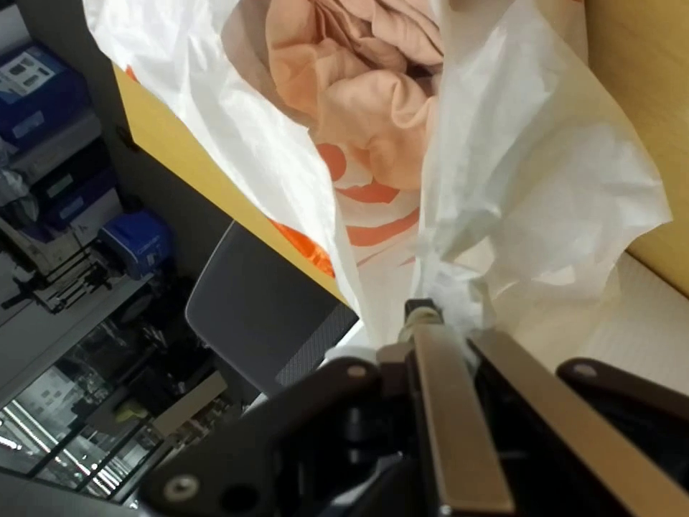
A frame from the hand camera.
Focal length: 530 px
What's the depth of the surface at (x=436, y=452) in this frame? 0.082 m
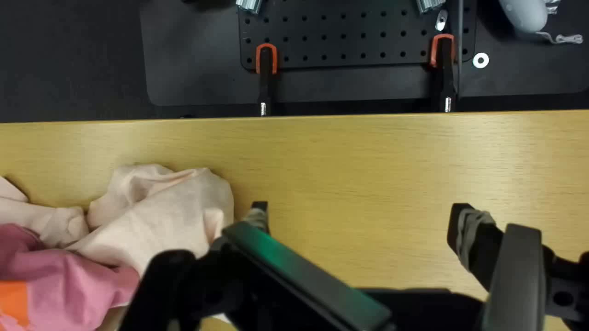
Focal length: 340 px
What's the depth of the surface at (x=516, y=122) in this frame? 0.311 m
